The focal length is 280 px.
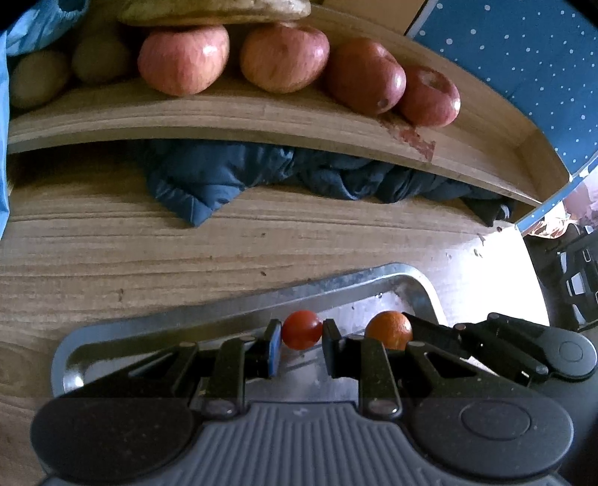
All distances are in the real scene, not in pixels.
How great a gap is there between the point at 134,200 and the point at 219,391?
16.0cm

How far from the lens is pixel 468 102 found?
0.214 m

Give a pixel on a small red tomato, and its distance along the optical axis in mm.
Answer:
(301, 329), 130 mm

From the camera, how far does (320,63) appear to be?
15.8 centimetres

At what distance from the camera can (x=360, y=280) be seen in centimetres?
18.7

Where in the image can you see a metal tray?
(232,312)

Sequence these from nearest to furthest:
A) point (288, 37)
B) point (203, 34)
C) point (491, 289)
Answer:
point (203, 34) → point (288, 37) → point (491, 289)

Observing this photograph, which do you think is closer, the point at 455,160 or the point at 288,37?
the point at 288,37

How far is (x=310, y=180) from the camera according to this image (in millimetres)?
206

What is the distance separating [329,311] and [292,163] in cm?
10.6

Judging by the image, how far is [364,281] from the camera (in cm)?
18.8

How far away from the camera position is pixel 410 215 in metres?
0.246

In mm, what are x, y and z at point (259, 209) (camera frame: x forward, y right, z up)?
(197, -30, 32)

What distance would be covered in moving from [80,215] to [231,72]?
0.486 feet

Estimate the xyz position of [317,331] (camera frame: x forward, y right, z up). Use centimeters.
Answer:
(13.1, 0.8, -3.9)

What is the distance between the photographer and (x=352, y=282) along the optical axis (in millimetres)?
185

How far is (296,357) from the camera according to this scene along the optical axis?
15.9 cm

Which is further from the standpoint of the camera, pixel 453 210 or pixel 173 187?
pixel 453 210

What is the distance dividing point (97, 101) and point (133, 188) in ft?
0.240
